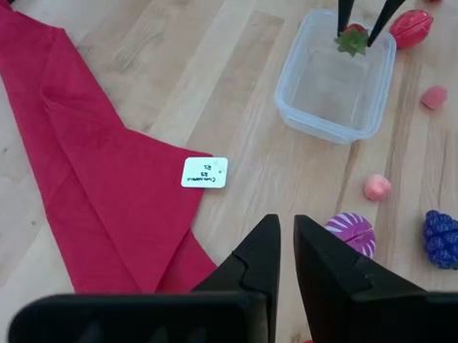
**After a horizontal flip (left swapped with right), which half of the image would the part of the cloth at (121, 208) be in, left or right? Return JSON.**
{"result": "right"}

**Would the cloth at (121, 208) sit on the left once the photo is rotated through 180 degrees? Return JSON.**
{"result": "no"}

